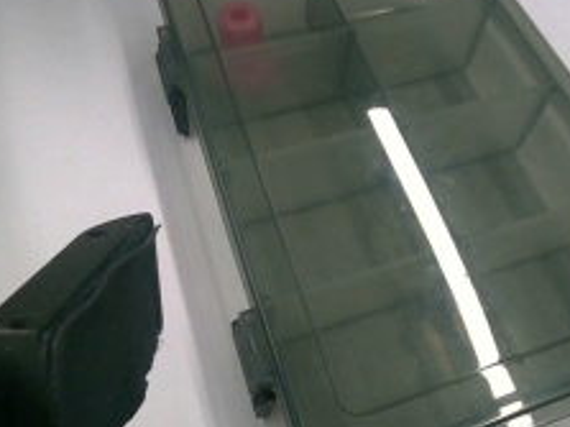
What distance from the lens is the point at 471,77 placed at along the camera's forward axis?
248 millimetres

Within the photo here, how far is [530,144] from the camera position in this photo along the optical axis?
22.0 centimetres

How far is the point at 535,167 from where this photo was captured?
0.730 ft

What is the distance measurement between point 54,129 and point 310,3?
11.8cm

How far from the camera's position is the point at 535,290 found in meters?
0.201

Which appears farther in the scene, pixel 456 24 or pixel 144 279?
pixel 456 24

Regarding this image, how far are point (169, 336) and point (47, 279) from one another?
0.124 m

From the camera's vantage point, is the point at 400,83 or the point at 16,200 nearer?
the point at 16,200

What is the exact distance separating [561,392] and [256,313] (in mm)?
85

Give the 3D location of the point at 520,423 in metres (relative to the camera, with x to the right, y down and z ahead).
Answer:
(0.064, 0.057, 0.148)

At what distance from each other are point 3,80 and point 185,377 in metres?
0.156

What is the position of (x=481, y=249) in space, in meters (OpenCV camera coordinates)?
(0.061, 0.011, 0.169)

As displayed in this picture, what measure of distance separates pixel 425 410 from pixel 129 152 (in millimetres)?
155

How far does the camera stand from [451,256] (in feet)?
0.553

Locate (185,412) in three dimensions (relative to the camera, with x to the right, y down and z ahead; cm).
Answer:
(-3.2, 6.5, 18.3)

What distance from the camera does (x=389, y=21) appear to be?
21.4cm

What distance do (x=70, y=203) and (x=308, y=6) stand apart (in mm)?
121

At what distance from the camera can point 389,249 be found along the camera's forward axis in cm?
20.9

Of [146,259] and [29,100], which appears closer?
[146,259]

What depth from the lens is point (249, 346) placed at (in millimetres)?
157

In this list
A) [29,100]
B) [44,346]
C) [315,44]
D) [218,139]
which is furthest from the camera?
[29,100]

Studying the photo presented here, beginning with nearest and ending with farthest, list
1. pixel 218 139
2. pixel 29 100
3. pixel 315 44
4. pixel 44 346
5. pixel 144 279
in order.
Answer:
pixel 44 346, pixel 144 279, pixel 218 139, pixel 315 44, pixel 29 100

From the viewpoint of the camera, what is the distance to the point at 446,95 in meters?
0.245
